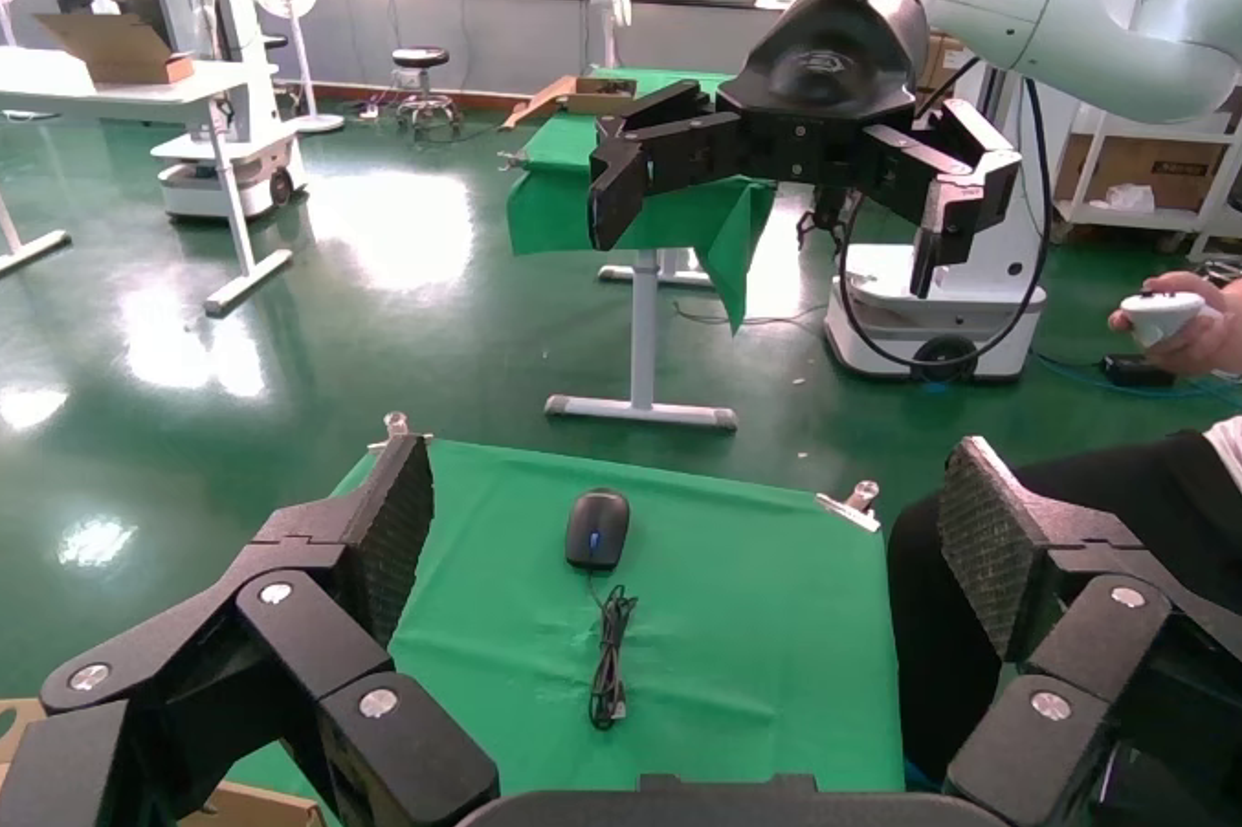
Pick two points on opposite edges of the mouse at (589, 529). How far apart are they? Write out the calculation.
Actual size ≈ 6.0 cm
Edge pixels: (567, 526), (625, 534)
Size in the image = √((625 − 567)² + (534 − 526)²) = 59 px
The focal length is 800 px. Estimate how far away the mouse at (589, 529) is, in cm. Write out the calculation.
Depth = focal length × actual size ÷ size in the image = 800 × 6.0 ÷ 59 = 81.4 cm
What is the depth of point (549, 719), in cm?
65.9
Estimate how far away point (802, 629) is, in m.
0.749
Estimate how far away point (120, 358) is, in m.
2.772
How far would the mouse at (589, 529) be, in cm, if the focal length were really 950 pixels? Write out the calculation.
Depth = focal length × actual size ÷ size in the image = 950 × 6.0 ÷ 59 = 96.6 cm
